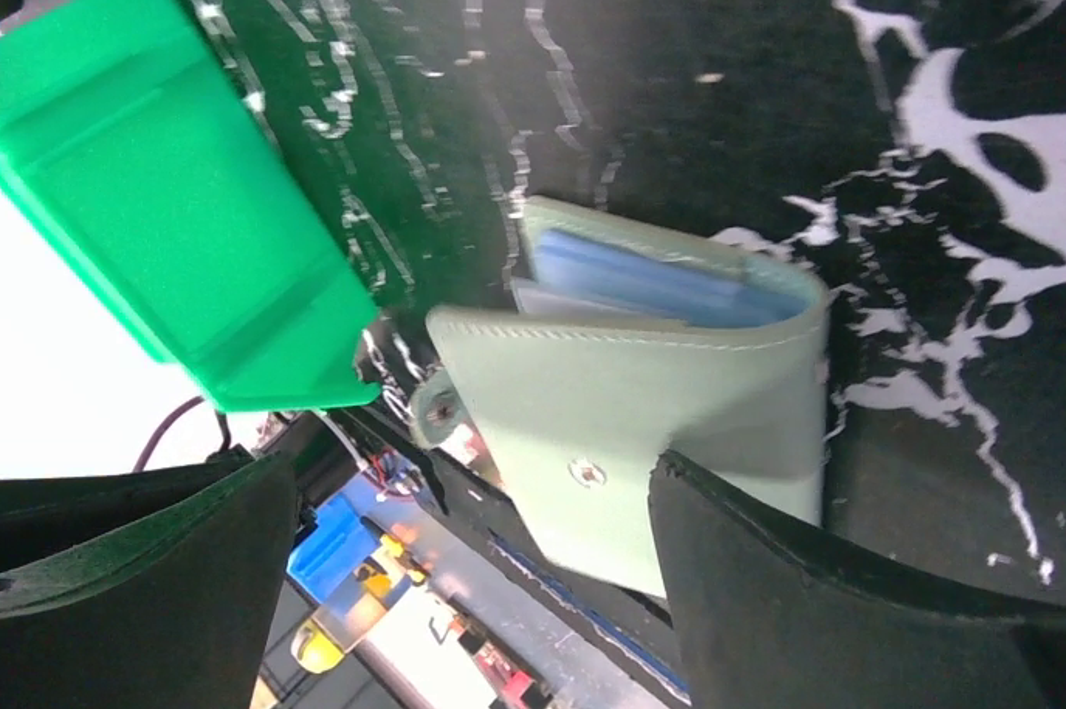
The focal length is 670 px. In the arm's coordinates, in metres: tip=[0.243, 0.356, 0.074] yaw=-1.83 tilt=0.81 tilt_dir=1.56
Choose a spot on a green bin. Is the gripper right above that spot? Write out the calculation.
Green bin: pixel (89, 106)
Going straight down, the gripper lands at: (500, 403)
Error right in the image ≈ -0.162 m
Error up in the image ≈ 0.001 m
Image right, in the arm's axes = (cos(yaw), sin(yaw)) = (cos(-1.83), sin(-1.83)) = (-0.256, -0.967)
Image up, in the arm's axes = (-sin(yaw), cos(yaw)) = (0.967, -0.256)
Move = error right × image right + error up × image up = -0.162 × (-0.256, -0.967) + 0.001 × (0.967, -0.256) = (0.042, 0.156) m
Goal = tip + move = (0.243, 0.356) + (0.042, 0.156) = (0.285, 0.512) m
Distance to move = √(0.042² + 0.156²) = 0.162 m
Lined up (within 0.02 m)? 0.162 ≥ 0.02, so no
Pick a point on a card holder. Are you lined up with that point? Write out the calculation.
Card holder: pixel (591, 387)
Going straight down, the gripper lands at: (500, 403)
Error right in the image ≈ 0.016 m
Error up in the image ≈ 0.017 m
Image right, in the arm's axes = (cos(yaw), sin(yaw)) = (cos(-1.83), sin(-1.83)) = (-0.256, -0.967)
Image up, in the arm's axes = (-sin(yaw), cos(yaw)) = (0.967, -0.256)
Move = error right × image right + error up × image up = 0.016 × (-0.256, -0.967) + 0.017 × (0.967, -0.256) = (0.012, -0.020) m
Goal = tip + move = (0.243, 0.356) + (0.012, -0.020) = (0.255, 0.336) m
Distance to move = √(0.012² + (-0.020)²) = 0.023 m
Lined up (within 0.02 m)? 0.023 ≥ 0.02, so no
